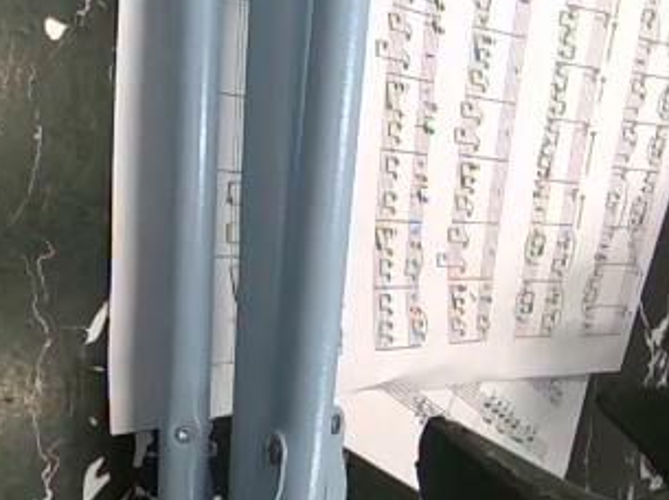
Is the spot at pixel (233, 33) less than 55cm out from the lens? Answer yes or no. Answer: yes
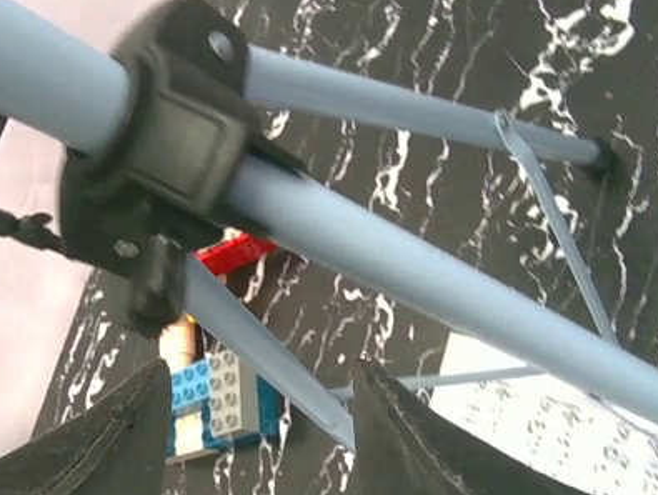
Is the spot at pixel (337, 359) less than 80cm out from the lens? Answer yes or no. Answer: yes
